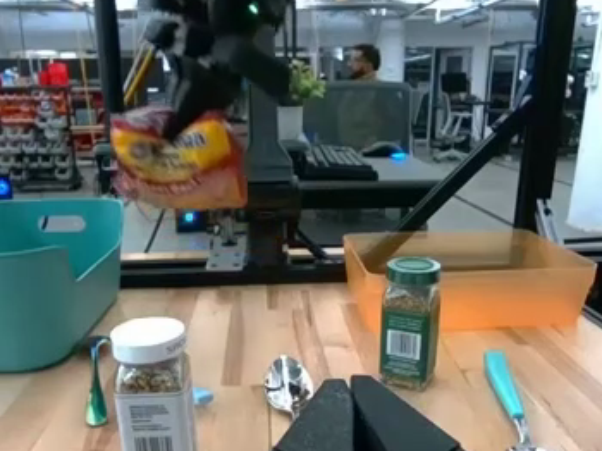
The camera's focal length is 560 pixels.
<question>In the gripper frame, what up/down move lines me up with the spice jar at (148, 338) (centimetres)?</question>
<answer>In the tool frame, the vertical correction needed to align with the spice jar at (148, 338) is 7.7 centimetres down.</answer>
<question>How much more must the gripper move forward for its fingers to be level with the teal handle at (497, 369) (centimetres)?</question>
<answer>Moving straight along its axis, the tool tip reaches the level of the teal handle at (497, 369) after 33.9 centimetres.</answer>
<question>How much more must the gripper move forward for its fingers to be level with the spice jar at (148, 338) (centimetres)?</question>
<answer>Moving straight along its axis, the tool tip reaches the level of the spice jar at (148, 338) after 20.6 centimetres.</answer>
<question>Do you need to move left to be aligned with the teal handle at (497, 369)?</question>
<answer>No.</answer>
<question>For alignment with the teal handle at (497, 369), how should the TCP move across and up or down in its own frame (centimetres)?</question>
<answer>The sideways and vertical offset from the gripper's axis to the teal handle at (497, 369) is 16.6 centimetres to the right and 16.3 centimetres down.</answer>
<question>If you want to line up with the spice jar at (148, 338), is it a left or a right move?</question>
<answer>The lateral correction needed for the spice jar at (148, 338) is to the left.</answer>
